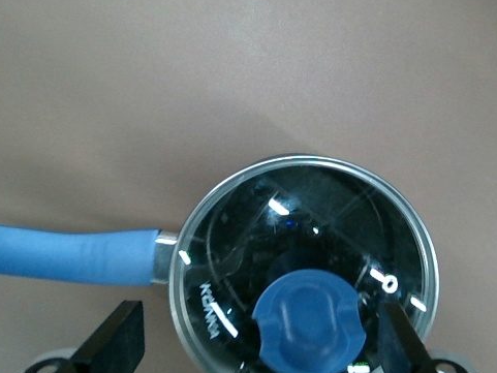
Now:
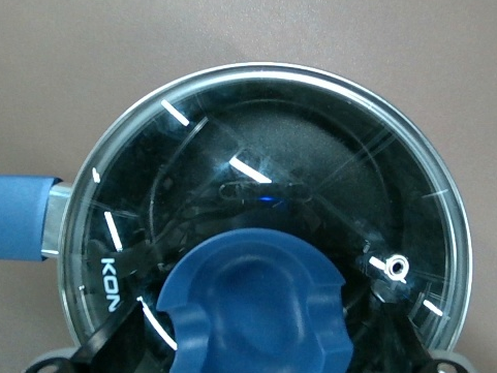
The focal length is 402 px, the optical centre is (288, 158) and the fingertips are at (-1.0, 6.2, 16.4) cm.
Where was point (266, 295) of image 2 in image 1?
[313, 306]
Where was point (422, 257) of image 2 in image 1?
[407, 272]
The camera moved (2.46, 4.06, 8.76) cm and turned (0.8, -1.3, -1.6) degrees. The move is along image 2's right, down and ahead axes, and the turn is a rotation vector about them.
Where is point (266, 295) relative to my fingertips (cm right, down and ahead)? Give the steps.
Match in image 1: (313, 306)
Lens distortion: small
With the camera's turn undone = (313, 306) rotated by (-0.8, 1.3, 1.6) degrees = (318, 313)
Parallax in x = 318 - 266 = 52 px
Pixels from centre = 318 - 288 = 30 px
Depth = (focal length * move right - pixels from centre * move ahead) / parallax = (402 * 2.46 - 30 * 8.76) / 52 = (988.92 - 262.8) / 52 = 726.12 / 52 = 14.0 cm
Right of the camera = (x - centre x) * depth / focal length = (266 - 288) * 14.0 / 402 = -0.8 cm
Down from the camera = (y - centre y) * depth / focal length = (295 - 158) * 14.0 / 402 = 4.8 cm
Offset = (right, down, depth) - fingertips = (-0.8, 4.8, 14.0) - (-1.0, 6.2, 16.4) = (0.2, -1.4, -2.4) cm
Would the fingertips close on that exact spot? maybe
